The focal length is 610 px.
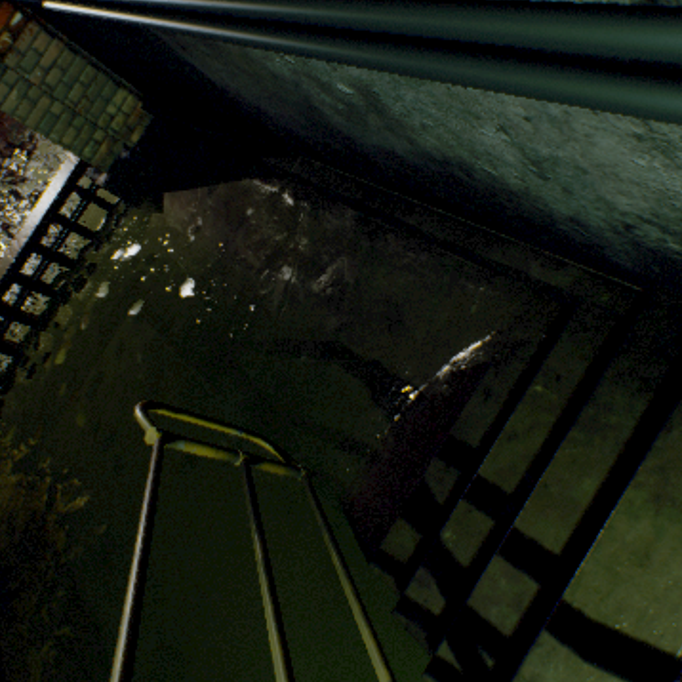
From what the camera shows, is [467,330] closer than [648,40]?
No

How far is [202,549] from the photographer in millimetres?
3764

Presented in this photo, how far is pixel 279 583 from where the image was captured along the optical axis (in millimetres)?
3401

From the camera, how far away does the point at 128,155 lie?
4.65 m

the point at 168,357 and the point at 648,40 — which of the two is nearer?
the point at 648,40

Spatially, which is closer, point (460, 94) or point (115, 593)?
point (460, 94)

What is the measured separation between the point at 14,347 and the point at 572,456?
15.9 ft

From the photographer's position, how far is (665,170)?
120cm

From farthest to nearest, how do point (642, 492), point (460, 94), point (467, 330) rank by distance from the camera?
point (467, 330) → point (642, 492) → point (460, 94)

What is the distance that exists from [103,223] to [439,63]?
15.9 ft

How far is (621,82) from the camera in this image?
837 millimetres

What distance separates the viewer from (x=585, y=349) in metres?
2.19

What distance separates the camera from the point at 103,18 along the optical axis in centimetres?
208

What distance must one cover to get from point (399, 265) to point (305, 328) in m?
0.80

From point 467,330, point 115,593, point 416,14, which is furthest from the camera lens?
point 115,593

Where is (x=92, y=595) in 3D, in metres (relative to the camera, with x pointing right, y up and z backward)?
(-1.64, -1.63, -4.18)

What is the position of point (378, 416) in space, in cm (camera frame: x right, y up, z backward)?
(18, -35, -313)

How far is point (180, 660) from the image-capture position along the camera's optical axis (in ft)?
11.9

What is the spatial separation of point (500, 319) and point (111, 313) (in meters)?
3.63

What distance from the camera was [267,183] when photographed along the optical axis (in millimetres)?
3730

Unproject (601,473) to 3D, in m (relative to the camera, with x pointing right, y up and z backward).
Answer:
(0.76, -0.37, -1.90)

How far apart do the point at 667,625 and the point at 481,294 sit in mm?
1420

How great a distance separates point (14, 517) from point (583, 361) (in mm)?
4367
